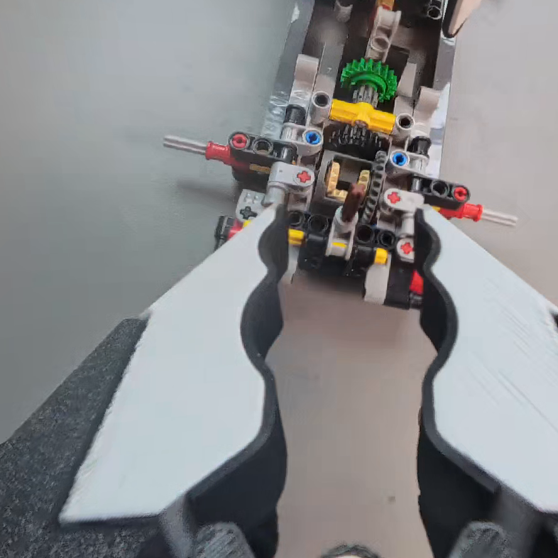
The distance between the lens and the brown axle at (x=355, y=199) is 6.0 inches.
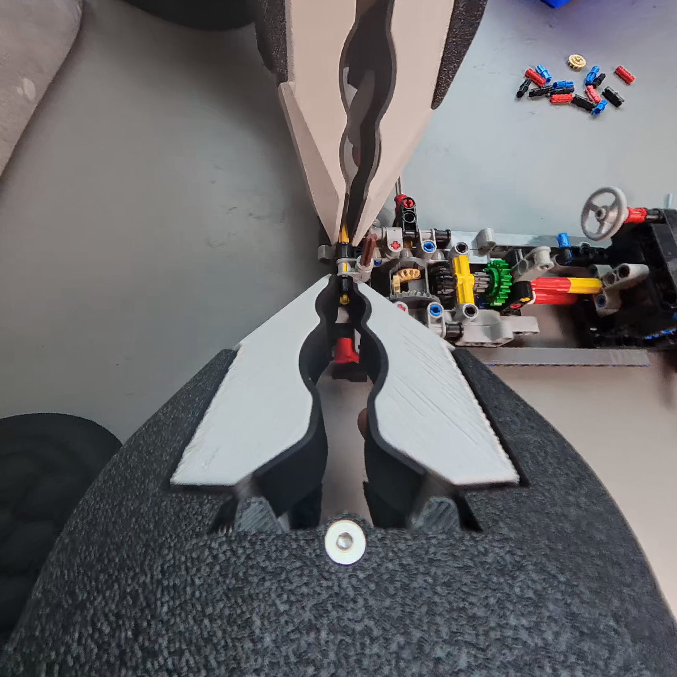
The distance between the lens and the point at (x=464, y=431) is 2.9 inches.
